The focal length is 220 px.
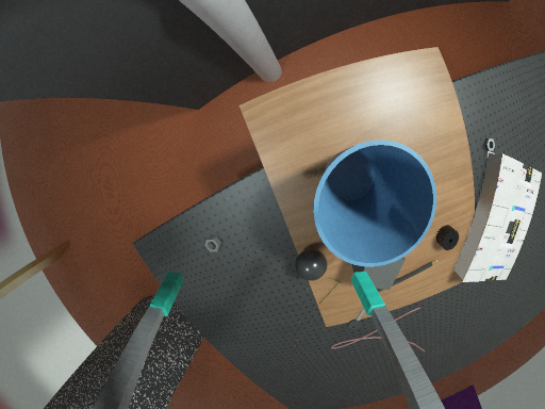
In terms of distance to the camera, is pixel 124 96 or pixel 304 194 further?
pixel 124 96

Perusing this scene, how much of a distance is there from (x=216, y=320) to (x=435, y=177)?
0.42m

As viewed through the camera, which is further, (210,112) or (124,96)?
(210,112)

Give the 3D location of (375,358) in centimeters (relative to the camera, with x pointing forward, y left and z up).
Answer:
(32.3, -20.8, -31.1)

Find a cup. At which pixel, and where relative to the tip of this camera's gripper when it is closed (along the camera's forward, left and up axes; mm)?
[375,202], offset (92, -109, 44)

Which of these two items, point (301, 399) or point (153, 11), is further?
point (301, 399)

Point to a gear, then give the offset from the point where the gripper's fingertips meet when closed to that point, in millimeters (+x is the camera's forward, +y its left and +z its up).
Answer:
(447, 238), offset (98, -229, -1)

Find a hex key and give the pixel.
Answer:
[332, 289]

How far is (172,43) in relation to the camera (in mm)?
347

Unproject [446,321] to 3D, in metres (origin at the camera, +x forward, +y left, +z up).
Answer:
(0.270, -0.329, -0.221)

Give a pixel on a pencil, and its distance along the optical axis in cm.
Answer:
(411, 274), 24.9 cm

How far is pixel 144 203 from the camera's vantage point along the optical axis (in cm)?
104.4

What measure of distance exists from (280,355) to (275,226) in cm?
28.5

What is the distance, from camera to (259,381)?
1.352 ft

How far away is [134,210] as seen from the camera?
1074 millimetres

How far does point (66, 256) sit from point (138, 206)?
1628 millimetres

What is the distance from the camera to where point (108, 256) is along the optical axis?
50.33 inches

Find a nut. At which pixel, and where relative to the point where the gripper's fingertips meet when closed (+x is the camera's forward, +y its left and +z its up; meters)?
(211, 246), offset (0.178, 0.083, -0.017)

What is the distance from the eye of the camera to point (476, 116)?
173mm

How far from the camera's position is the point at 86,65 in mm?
235

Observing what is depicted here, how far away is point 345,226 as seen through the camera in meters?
0.18

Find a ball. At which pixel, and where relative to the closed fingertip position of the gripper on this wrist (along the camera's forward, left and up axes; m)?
(311, 264), offset (0.122, -0.047, -0.026)

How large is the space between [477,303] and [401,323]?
17.6 cm
